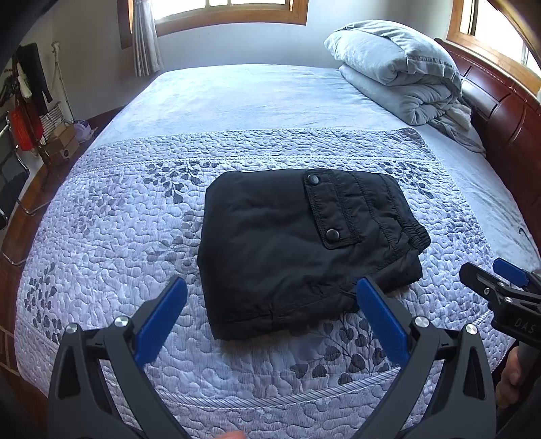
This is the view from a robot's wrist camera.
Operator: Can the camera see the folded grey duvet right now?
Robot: Yes
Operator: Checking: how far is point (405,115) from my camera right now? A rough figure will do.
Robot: 69cm
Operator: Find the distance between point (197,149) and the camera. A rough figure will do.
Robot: 52cm
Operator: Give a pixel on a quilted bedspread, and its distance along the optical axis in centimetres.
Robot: (112,236), 33cm
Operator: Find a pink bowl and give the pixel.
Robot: No pink bowl in this image
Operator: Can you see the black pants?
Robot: Yes
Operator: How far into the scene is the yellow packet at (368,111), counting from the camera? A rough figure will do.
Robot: No yellow packet in view
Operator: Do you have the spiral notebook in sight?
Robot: No
